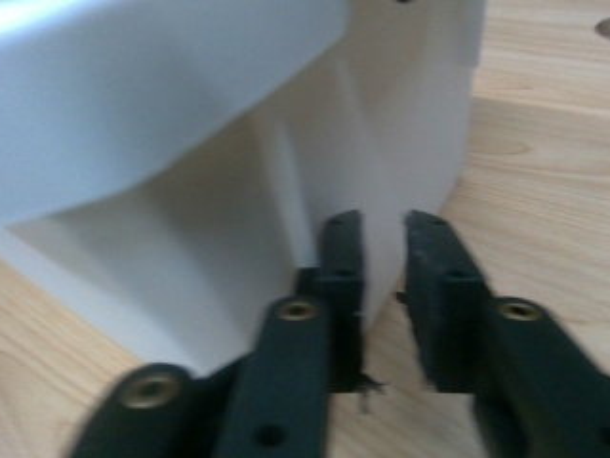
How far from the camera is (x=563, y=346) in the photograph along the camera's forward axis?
0.06m

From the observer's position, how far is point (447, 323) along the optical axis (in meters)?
0.07

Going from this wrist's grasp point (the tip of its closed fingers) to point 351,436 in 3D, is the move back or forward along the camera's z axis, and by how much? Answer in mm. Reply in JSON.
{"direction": "forward", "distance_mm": 22}

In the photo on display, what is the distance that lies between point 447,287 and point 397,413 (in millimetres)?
81

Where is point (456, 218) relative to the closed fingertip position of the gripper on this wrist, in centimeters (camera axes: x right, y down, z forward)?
(5.1, -1.1, 7.5)

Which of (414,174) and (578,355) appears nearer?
(578,355)

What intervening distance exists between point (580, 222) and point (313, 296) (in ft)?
0.50

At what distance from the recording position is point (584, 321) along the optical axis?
0.14 meters

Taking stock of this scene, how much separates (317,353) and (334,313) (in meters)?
0.01

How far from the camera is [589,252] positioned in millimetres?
159

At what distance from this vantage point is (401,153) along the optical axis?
0.405 ft

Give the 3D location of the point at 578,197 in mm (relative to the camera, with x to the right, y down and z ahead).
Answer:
(126, -15, 180)

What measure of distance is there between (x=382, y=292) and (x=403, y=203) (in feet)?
0.11

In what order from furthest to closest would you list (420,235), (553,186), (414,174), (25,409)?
1. (553,186)
2. (25,409)
3. (414,174)
4. (420,235)

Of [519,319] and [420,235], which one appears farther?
[420,235]

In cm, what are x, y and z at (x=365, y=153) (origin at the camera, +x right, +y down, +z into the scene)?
(1.4, -1.8, 9.8)

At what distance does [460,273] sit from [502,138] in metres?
0.18

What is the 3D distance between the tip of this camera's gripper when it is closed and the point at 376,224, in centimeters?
1.4

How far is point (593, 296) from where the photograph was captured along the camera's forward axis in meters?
0.15

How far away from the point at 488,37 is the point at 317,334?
324mm

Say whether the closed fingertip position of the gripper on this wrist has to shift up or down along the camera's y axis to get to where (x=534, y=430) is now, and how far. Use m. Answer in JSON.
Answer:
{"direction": "down", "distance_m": 0.019}

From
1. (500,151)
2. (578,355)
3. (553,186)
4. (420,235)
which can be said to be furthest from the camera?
(500,151)

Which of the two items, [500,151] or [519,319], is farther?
[500,151]

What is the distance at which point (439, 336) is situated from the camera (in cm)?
7.5

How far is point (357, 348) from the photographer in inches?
2.93

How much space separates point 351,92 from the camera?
0.09m

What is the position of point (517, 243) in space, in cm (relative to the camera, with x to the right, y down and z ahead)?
(9.1, 0.6, 17.0)
